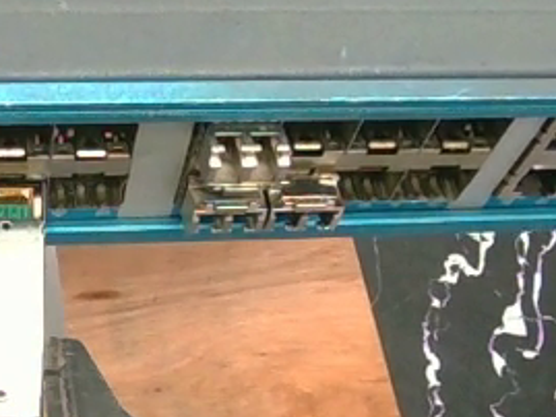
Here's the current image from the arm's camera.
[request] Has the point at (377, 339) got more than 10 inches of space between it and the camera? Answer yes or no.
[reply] Yes
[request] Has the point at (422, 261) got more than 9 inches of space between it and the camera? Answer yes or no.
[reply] Yes
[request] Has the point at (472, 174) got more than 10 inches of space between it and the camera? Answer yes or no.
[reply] No
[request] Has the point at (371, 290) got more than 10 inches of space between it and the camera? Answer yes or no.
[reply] Yes
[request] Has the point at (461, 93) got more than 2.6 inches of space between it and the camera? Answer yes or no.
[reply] Yes
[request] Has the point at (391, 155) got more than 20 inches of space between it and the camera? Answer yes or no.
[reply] No
